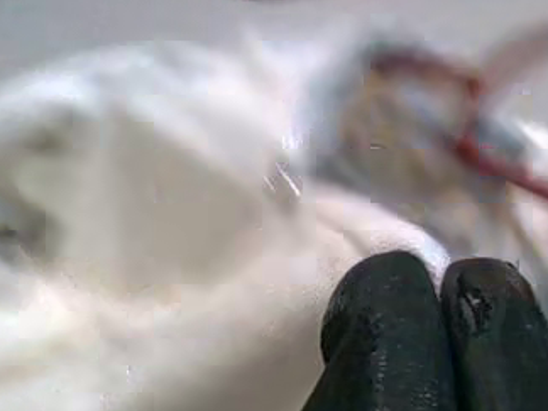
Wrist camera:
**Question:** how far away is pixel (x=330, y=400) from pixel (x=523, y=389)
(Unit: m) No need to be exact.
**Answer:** approx 0.02 m

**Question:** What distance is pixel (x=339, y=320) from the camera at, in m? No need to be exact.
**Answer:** Depth: 0.08 m.

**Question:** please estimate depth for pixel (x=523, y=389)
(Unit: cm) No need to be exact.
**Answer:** Around 6 cm.

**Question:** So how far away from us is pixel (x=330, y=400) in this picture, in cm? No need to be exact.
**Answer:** It's about 6 cm away.

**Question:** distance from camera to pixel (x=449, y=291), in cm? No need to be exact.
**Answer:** About 8 cm.

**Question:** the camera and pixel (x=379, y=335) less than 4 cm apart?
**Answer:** no

